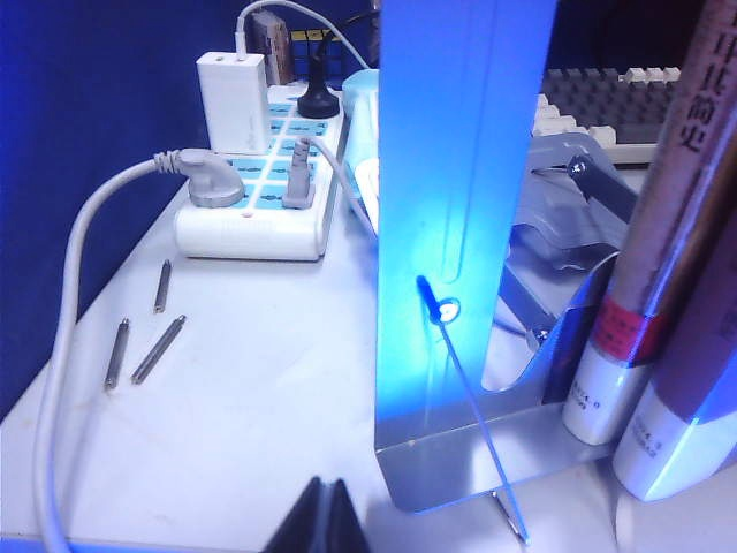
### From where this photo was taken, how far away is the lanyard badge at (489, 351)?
I don't see the lanyard badge anywhere in the frame.

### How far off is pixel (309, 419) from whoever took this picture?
It's roughly 26.7cm from the lens.

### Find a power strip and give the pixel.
(260, 190)

